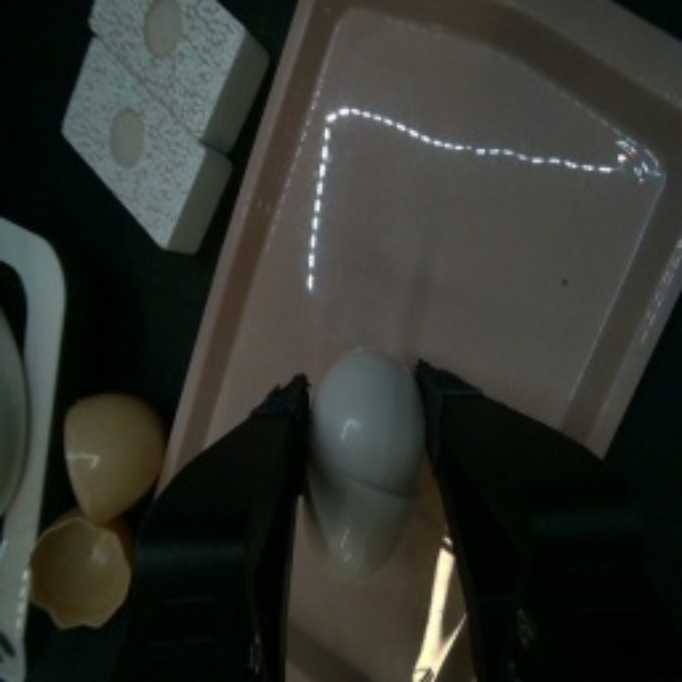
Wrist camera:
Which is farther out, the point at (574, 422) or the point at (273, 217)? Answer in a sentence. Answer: Between the point at (574, 422) and the point at (273, 217), the more distant from the lens is the point at (273, 217).
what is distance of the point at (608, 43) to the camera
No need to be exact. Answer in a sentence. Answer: In this image, the depth of the point at (608, 43) is roughly 0.13 meters.
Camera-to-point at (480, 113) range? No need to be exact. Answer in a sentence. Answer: The estimated depth of the point at (480, 113) from the camera is 0.15 meters.
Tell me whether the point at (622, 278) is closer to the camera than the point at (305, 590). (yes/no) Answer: Yes.
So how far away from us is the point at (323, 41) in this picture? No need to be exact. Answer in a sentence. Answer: In camera coordinates, the point at (323, 41) has a depth of 0.16 meters.
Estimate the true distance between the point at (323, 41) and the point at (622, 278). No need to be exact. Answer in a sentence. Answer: The Euclidean distance from the point at (323, 41) to the point at (622, 278) measures 0.12 meters.
